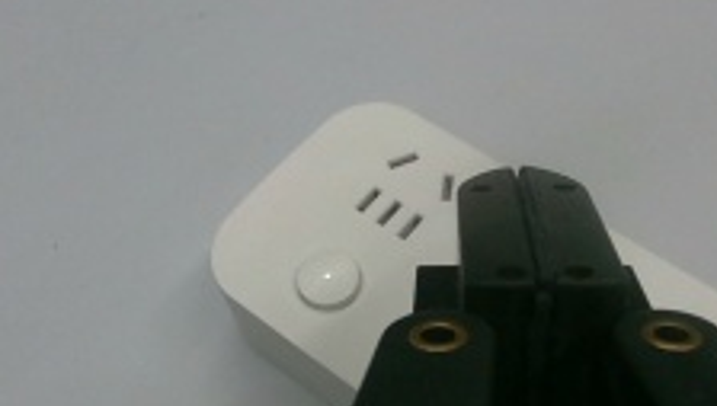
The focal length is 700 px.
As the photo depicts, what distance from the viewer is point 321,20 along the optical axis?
0.25 metres

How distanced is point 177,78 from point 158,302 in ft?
0.27

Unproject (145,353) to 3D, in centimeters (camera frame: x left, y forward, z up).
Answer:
(5.5, 19.0, -4.0)

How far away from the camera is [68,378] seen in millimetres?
189

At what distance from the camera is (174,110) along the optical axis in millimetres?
236

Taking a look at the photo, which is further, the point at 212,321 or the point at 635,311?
the point at 212,321

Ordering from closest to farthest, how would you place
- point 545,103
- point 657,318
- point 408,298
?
point 657,318 < point 408,298 < point 545,103

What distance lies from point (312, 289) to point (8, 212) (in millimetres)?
110

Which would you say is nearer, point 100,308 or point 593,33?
point 100,308

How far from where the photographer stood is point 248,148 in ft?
0.73

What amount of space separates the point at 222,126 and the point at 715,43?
0.17 metres

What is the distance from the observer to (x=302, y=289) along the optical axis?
0.16 metres

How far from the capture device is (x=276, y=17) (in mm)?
255

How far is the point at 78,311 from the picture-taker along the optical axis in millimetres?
199

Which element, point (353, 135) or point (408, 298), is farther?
point (353, 135)

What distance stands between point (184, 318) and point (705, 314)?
134 mm

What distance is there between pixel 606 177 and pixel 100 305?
0.15m

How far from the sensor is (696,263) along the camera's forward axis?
7.29 inches

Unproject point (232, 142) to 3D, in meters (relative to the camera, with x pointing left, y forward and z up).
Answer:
(0.038, 0.226, 0.018)

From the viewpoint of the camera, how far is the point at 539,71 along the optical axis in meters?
0.23

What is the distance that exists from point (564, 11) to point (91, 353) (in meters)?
0.19

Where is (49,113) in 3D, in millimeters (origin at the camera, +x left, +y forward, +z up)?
(96, 240, 28)

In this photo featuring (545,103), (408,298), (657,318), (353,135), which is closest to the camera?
(657,318)
